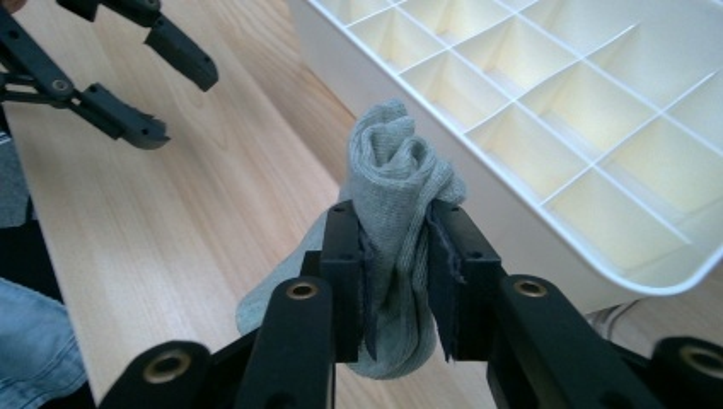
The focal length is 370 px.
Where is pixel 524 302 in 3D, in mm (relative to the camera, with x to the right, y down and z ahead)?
(28, 17, 63)

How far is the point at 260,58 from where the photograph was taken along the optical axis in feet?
1.022

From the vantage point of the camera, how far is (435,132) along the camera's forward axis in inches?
7.27

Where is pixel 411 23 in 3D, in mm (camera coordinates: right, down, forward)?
(35, -126, 256)

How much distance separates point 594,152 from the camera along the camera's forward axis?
0.261 m

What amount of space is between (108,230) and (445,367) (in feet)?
0.733

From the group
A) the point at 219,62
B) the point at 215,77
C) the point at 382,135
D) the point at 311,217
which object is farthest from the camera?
the point at 219,62

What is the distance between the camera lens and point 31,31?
33.2 cm

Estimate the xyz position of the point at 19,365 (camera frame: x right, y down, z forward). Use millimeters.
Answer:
(-253, 120, 274)

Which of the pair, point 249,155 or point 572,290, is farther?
point 249,155

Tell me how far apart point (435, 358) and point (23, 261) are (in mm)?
340

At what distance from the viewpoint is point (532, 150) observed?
229 millimetres

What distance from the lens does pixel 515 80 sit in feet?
0.956

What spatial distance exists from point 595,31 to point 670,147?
0.375 ft

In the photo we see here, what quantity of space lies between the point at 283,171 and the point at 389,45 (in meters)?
0.130

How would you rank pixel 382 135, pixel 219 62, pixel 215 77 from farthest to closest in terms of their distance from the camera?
pixel 219 62 > pixel 215 77 > pixel 382 135

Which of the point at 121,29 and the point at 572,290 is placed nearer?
the point at 572,290

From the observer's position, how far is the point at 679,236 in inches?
6.98

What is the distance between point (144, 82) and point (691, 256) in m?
0.370

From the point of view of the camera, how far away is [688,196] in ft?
0.748

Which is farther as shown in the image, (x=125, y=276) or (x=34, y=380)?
(x=34, y=380)

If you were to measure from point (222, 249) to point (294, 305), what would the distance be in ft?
0.599

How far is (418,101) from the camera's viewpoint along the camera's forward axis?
18.1 cm
